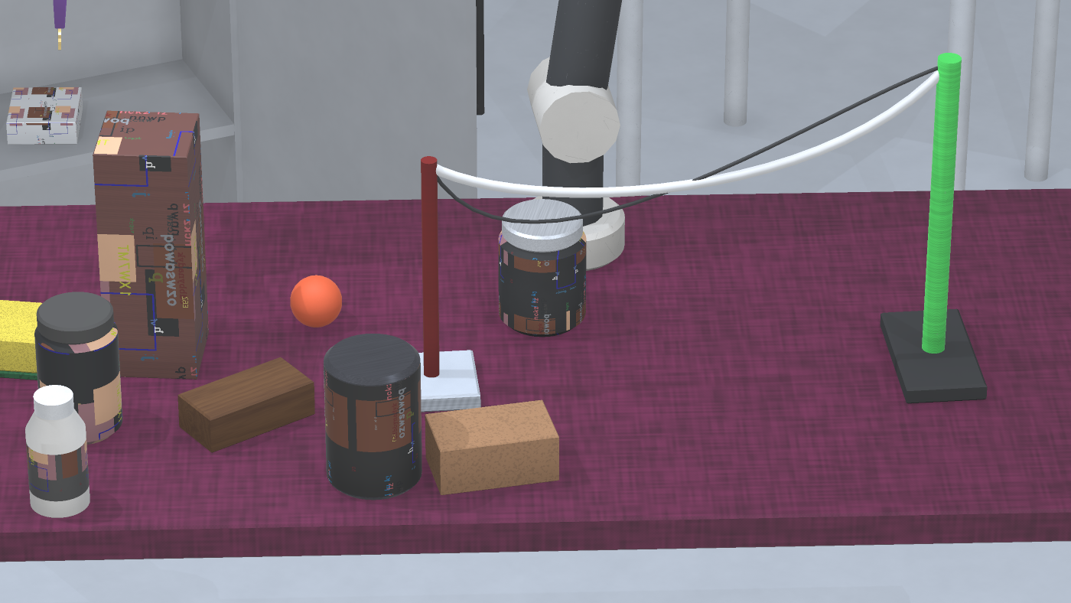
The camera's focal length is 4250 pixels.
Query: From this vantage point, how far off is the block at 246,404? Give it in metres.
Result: The scene depth at the block at 246,404 is 3.33 meters.
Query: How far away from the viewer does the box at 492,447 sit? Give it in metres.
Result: The distance from the camera to the box at 492,447 is 3.27 meters.
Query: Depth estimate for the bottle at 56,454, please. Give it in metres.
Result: The bottle at 56,454 sits 3.23 meters from the camera.
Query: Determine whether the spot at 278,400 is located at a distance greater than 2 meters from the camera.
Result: yes
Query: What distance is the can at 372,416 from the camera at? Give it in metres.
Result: Along the camera's viewing axis, the can at 372,416 is 3.23 meters out.
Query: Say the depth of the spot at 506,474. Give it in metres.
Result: The camera is separated from the spot at 506,474 by 3.29 meters.
